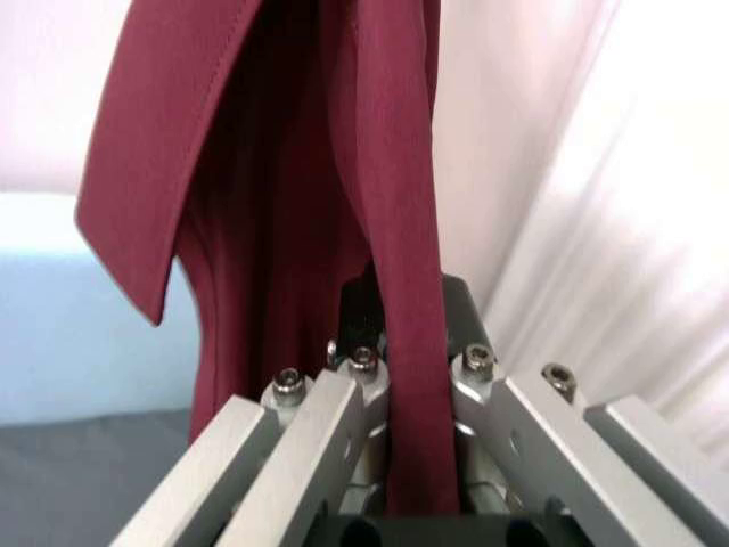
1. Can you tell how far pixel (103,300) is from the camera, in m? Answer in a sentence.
Judging by eye, pixel (103,300) is 0.681 m from the camera.
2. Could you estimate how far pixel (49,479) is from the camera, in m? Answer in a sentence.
From the lens, pixel (49,479) is about 0.765 m away.
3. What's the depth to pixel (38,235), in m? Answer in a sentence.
From the viewpoint of this photo, pixel (38,235) is 0.648 m away.
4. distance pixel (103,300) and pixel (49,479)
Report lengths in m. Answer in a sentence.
Between pixel (103,300) and pixel (49,479), the distance is 0.342 m.
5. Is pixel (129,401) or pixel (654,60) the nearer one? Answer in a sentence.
Pixel (129,401) and pixel (654,60) differ in depth, and the closer of them is pixel (654,60).
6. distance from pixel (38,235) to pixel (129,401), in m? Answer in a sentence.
The segment joining pixel (38,235) and pixel (129,401) has a length of 0.323 m.
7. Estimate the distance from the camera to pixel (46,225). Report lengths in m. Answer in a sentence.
Seen from the camera, pixel (46,225) lies at a depth of 0.663 m.
